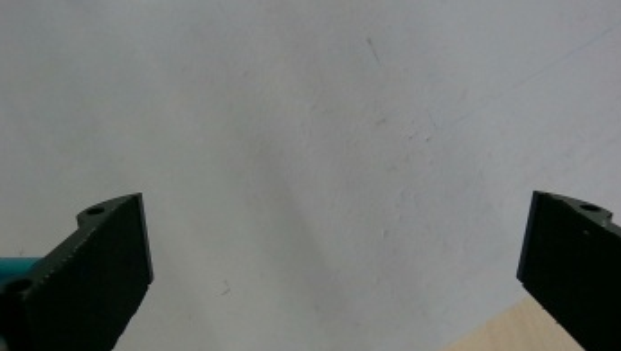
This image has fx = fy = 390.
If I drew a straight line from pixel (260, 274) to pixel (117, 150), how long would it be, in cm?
The distance of pixel (260, 274) from pixel (117, 150) is about 10.1 cm.
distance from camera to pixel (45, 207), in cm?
In camera coordinates, pixel (45, 207) has a depth of 19.5 cm.
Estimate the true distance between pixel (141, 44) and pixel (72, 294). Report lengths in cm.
The direct distance between pixel (141, 44) and pixel (72, 294) works out to 16.4 cm.
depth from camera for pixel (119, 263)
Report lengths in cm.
In this image, the depth of pixel (119, 263) is roughly 8.4 cm.
